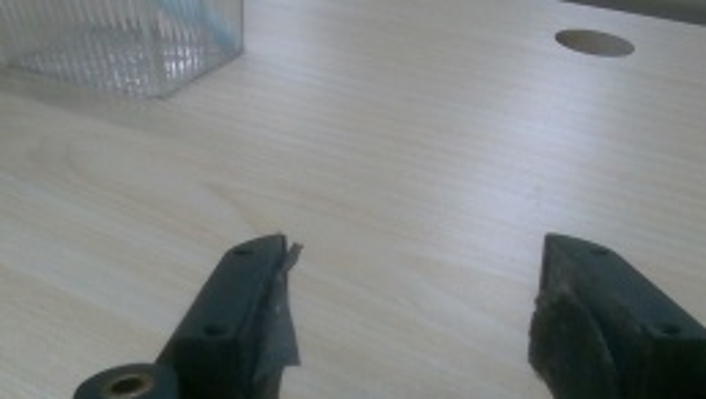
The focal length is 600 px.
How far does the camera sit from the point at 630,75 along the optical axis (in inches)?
13.80

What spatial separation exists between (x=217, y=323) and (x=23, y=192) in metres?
0.180

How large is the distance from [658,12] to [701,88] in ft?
4.068

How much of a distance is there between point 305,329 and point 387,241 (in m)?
0.050

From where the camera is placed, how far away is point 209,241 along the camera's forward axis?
0.660 feet

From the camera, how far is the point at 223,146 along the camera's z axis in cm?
25.5

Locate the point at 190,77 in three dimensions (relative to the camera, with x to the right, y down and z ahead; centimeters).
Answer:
(-8.1, -6.0, 30.3)

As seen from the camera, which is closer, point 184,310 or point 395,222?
point 184,310

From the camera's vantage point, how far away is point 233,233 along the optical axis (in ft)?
0.675

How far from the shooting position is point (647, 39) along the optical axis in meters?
0.405

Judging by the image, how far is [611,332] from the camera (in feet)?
0.251

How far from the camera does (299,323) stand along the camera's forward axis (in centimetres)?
17.2

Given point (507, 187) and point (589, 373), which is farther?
point (507, 187)

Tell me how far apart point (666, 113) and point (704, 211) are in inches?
3.70

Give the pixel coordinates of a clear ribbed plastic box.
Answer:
(110, 6)

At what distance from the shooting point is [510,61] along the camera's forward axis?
0.355 metres

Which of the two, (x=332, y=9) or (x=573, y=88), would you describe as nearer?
(x=573, y=88)

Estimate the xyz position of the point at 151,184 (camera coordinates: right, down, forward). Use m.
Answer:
(-0.076, -0.005, 0.227)
